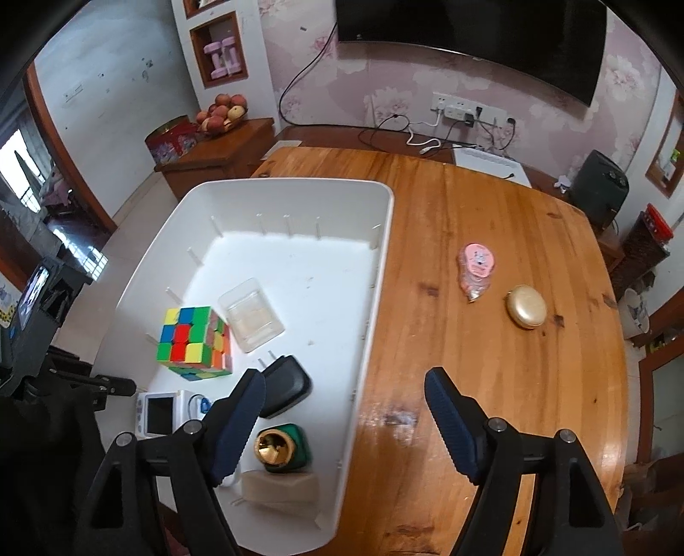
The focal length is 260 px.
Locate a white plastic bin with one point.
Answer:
(376, 274)

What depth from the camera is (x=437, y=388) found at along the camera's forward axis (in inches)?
3.89

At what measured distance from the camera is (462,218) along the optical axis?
342 mm

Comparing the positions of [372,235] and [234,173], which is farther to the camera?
[234,173]

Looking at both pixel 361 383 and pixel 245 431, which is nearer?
pixel 245 431

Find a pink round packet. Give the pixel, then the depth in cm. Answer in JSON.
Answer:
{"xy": [475, 267], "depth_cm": 27.8}

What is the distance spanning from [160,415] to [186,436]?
194 millimetres

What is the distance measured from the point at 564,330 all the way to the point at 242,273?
0.415m

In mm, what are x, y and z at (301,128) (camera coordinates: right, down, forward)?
(-235, -904, 1145)

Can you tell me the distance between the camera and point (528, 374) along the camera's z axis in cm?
22.8

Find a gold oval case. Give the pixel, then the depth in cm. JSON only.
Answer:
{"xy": [526, 306], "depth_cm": 25.0}

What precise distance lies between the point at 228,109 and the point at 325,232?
111.0 centimetres

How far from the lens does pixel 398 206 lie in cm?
35.6

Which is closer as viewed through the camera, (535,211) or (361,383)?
(361,383)

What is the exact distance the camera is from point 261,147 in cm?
102.6

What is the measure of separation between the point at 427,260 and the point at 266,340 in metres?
0.206

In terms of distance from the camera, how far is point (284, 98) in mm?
1023

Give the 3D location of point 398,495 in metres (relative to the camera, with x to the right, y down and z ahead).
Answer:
(0.046, 0.170, 0.185)

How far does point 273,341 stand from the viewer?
0.262m

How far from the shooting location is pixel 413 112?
955 mm

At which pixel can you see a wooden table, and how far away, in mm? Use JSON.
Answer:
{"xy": [505, 368], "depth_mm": 235}
